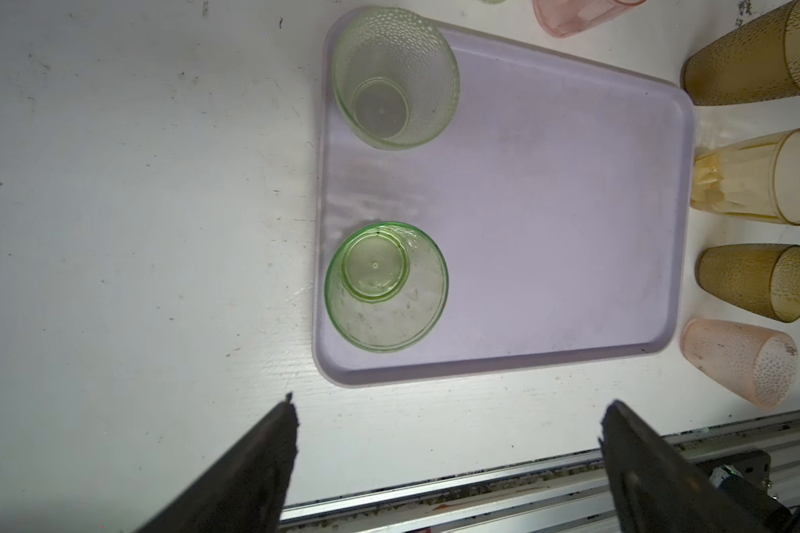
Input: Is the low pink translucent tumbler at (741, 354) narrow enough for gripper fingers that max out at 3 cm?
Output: No
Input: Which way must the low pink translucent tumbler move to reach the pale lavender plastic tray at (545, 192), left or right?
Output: Left
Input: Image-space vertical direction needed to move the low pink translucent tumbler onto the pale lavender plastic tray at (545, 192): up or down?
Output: Up
